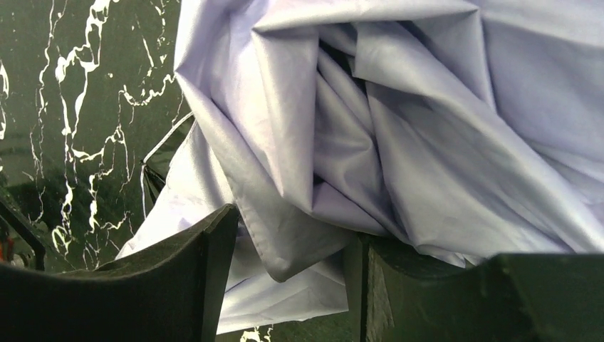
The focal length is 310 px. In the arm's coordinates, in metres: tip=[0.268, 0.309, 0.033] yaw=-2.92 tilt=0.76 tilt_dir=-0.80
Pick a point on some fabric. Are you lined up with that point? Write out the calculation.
Fabric: at (399, 117)
Spot straight below the gripper: (303, 199)
Offset right in the picture: about 0.053 m
Offset up in the picture: about 0.048 m
Picture right, in the arm's axes = (cos(yaw), sin(yaw)) = (cos(-2.92), sin(-2.92)) = (-0.976, -0.220)
Picture up, in the arm's axes = (-sin(yaw), cos(yaw)) = (0.220, -0.976)
Move = offset right * picture right + offset up * picture up = 0.053 * (-0.976, -0.220) + 0.048 * (0.220, -0.976) = (-0.041, -0.059) m
New position = tip + move = (0.268, 0.309) + (-0.041, -0.059) = (0.227, 0.250) m
Length of the move = sqrt((-0.041)^2 + (-0.059)^2) = 0.072 m
Lined up (within 0.02 m)? 0.072 >= 0.02, so no
